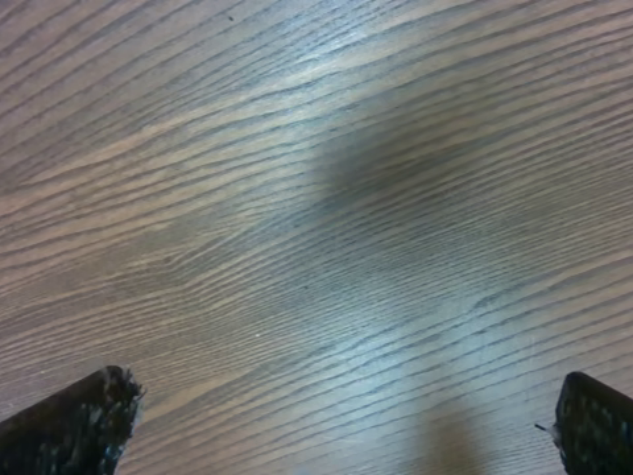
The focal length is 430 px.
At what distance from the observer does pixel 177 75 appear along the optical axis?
0.23m

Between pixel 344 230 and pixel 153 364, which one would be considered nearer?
pixel 344 230

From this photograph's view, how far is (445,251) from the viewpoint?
0.25m

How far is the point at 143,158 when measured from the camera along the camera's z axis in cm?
25.3

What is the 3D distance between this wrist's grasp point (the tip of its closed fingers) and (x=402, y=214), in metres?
0.16

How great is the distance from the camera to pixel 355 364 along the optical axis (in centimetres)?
28.3

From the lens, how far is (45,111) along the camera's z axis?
25.1cm

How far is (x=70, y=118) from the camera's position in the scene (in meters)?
0.25

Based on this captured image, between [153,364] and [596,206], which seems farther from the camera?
[153,364]

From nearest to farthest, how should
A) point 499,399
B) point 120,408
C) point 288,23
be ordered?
point 120,408
point 288,23
point 499,399

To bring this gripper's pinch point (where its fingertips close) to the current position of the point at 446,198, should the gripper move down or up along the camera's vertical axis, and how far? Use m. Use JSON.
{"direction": "up", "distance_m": 0.057}

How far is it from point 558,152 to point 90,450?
23.9 cm

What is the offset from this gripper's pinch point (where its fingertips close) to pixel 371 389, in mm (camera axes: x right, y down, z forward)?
(30, 69, 194)

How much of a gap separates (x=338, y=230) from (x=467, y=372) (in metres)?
0.13

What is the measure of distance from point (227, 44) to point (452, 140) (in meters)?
0.13

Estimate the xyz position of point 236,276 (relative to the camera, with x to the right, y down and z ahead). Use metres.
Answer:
(-0.049, 0.024, 0.271)

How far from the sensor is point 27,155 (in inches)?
10.29

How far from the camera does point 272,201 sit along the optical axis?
9.93 inches

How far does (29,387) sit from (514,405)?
1.119ft

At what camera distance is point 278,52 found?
22.5 centimetres

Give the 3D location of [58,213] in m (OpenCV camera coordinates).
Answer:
(-0.156, -0.015, 0.272)

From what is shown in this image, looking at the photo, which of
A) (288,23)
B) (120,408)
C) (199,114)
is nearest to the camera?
(120,408)

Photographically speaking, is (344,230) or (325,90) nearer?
(325,90)

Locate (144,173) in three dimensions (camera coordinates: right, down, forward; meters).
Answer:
(-0.099, -0.037, 0.256)

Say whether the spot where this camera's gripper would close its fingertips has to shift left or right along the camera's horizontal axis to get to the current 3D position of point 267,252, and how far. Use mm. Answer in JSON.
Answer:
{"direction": "left", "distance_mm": 37}

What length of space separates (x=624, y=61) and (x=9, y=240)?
368mm

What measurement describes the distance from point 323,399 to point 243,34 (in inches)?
9.12
